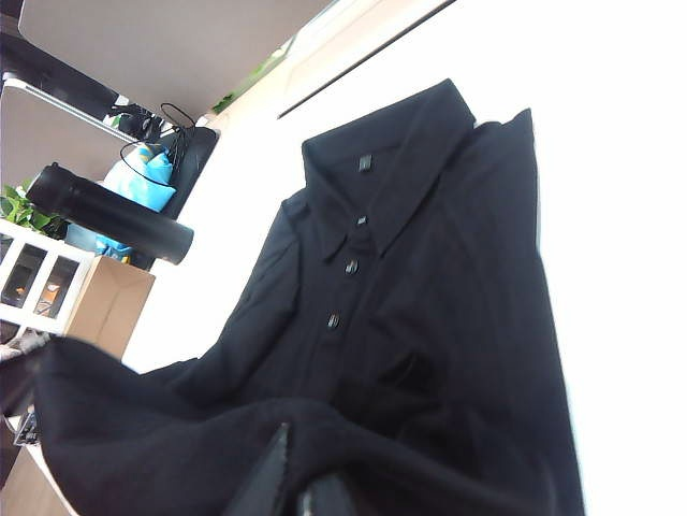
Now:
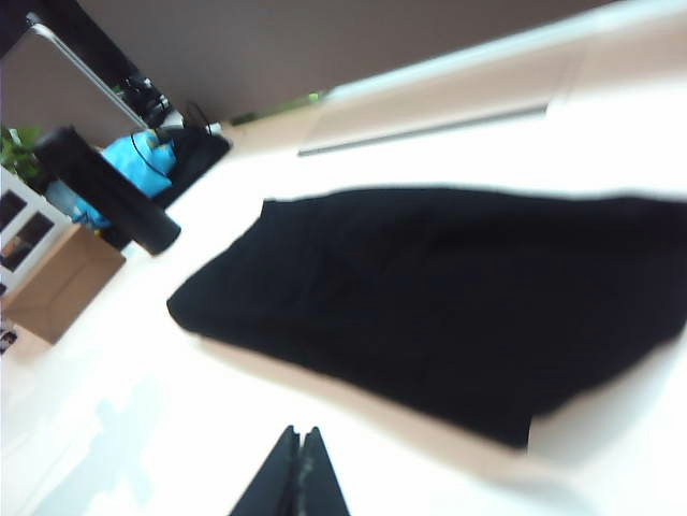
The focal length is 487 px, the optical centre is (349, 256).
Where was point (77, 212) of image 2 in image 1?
[101, 246]
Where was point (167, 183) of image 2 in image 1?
[171, 191]
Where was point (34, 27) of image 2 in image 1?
[6, 82]
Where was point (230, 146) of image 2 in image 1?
[219, 134]
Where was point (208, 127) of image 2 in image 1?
[195, 125]
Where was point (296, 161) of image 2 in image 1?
[279, 124]
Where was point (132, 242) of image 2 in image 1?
[156, 260]
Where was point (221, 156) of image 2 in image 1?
[214, 146]
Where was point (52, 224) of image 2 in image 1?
[77, 263]
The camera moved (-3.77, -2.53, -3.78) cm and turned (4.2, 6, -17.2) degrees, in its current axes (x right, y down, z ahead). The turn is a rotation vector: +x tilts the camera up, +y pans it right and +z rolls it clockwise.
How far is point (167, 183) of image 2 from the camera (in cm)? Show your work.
Same point in image 1: (171, 191)
Lens distortion: small
With the camera's turn undone = (171, 191) rotated by (-4.2, -6, 17.2) degrees = (137, 166)
Shift in x = 137 - 167 = -30 px
Pixels from centre = 137 - 349 = -212 px
Depth = (focal length × move right - pixels from centre × move ahead) / shift = (487 × (-3.77) - (-212) × (-3.78)) / (-30) = (-1835.99 - 801.36) / (-30) = -2637.35 / (-30) = 87.9 cm
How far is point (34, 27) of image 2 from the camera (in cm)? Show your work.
Same point in image 1: (6, 82)
Lens distortion: small
With the camera's turn undone = (6, 82) rotated by (-4.2, -6, 17.2) degrees = (4, 5)
Shift in x = 4 - 34 = -30 px
Pixels from centre = 4 - 349 = -345 px
Depth = (focal length × move right - pixels from centre × move ahead) / shift = (487 × (-3.77) - (-345) × (-3.78)) / (-30) = (-1835.99 - 1304.1) / (-30) = -3140.09 / (-30) = 104.7 cm
